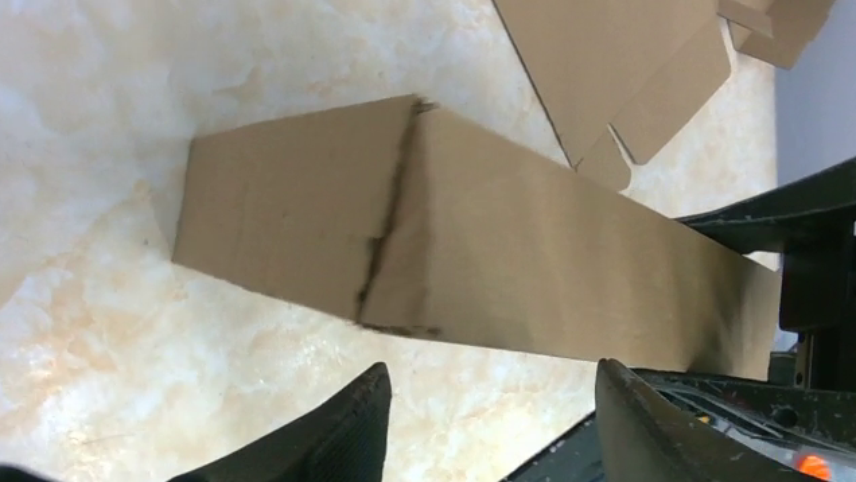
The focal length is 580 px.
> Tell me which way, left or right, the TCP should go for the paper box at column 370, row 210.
left
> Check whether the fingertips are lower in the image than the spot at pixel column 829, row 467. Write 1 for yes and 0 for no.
0
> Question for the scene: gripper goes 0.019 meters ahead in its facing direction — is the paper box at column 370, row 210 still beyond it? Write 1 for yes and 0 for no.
1
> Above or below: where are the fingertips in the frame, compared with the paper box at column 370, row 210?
below
